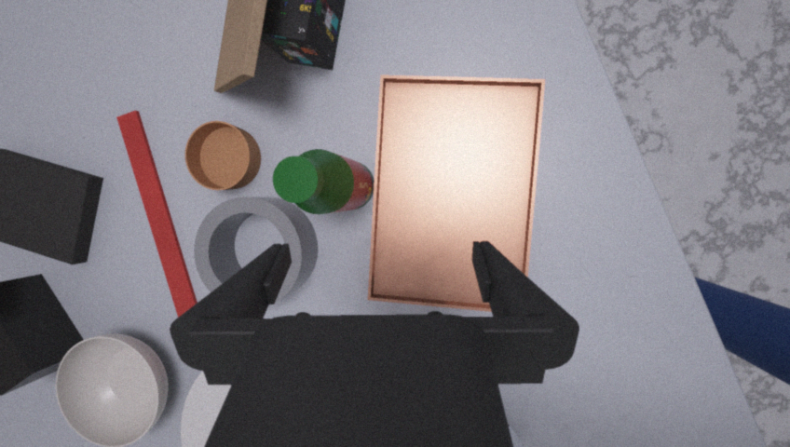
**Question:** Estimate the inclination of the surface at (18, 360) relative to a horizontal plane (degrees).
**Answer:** 2

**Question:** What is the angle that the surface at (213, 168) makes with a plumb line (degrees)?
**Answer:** 90

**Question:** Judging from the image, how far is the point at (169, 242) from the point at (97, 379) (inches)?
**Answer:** 6.9

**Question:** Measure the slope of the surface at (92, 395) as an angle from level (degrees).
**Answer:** 44

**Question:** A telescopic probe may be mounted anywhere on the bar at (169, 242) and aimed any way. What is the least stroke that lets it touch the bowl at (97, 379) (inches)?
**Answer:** 1.0

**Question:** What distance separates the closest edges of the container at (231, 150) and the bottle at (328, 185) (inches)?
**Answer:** 2.8

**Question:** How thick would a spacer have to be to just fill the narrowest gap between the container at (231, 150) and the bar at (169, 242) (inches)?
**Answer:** 2.1

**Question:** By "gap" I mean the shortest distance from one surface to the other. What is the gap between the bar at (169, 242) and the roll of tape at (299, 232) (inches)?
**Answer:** 1.7

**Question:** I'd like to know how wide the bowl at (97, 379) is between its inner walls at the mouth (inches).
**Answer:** 4.4

